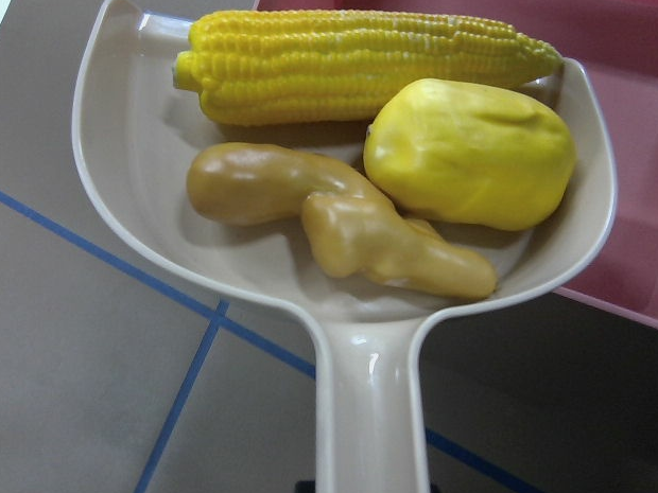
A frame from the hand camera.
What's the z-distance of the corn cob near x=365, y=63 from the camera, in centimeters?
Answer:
Looks like 21.7 centimetres.
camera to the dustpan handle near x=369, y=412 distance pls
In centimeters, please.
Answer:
Roughly 15.0 centimetres from the viewpoint.
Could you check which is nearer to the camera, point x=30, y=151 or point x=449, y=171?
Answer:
Point x=449, y=171, I think.
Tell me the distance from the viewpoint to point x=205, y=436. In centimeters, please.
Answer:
About 47.7 centimetres from the camera.
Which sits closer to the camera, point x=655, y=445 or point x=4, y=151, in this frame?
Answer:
Looks like point x=655, y=445.
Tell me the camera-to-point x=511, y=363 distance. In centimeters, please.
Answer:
Roughly 38.0 centimetres.
